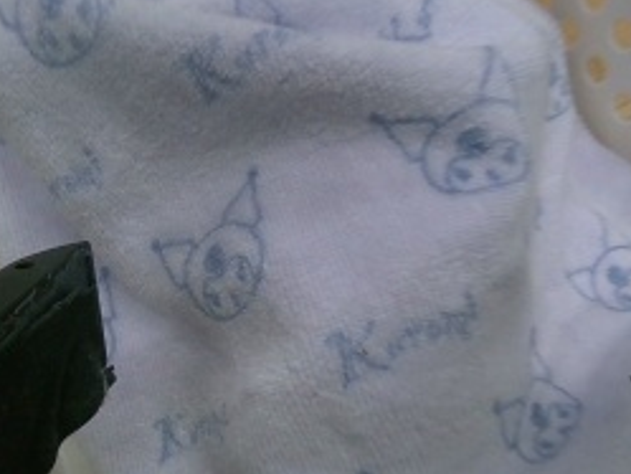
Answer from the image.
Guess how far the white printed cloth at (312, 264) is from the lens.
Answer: 3.8 in.
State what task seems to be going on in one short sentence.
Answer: A gripper seems to be handling or reaching for a cloth.
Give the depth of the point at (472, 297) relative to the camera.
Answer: 3.7 in.
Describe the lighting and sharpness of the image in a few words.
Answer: Dim lighting, soft and slightly blurry
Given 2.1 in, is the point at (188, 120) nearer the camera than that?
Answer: No.
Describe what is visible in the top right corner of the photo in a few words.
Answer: A pale surface with yellowish round spots or holes
